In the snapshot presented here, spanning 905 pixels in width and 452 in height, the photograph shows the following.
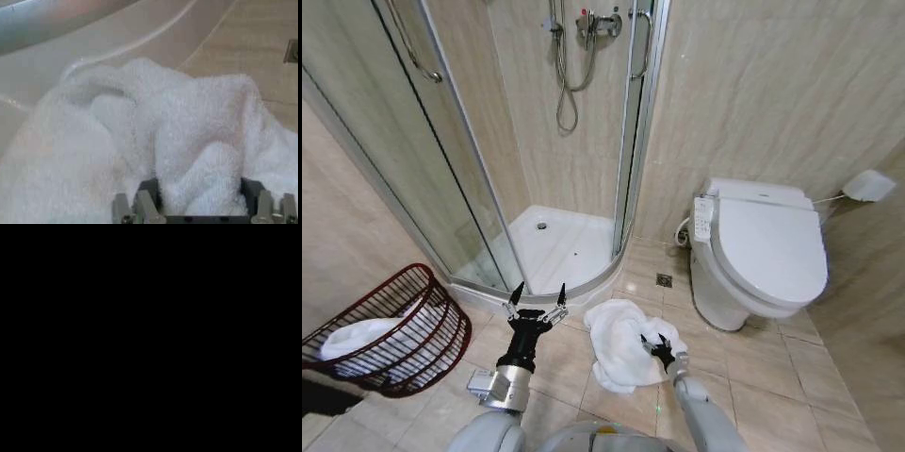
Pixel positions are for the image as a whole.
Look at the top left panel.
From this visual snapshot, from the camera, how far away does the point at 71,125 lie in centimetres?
25.1

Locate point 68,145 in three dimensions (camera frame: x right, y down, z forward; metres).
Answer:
(-0.071, 0.022, 0.236)

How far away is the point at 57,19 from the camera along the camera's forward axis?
428 mm

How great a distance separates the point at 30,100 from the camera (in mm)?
452

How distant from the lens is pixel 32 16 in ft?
1.376

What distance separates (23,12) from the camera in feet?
1.366

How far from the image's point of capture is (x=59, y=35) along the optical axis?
0.434m

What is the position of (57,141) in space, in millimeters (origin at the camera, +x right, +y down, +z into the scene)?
(-82, 20, 241)

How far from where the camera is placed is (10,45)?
0.423 meters

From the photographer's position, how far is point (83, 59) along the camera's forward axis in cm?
45.5

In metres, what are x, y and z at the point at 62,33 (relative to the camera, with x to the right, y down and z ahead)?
(-0.141, -0.098, 0.434)

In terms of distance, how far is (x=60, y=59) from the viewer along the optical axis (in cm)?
44.2
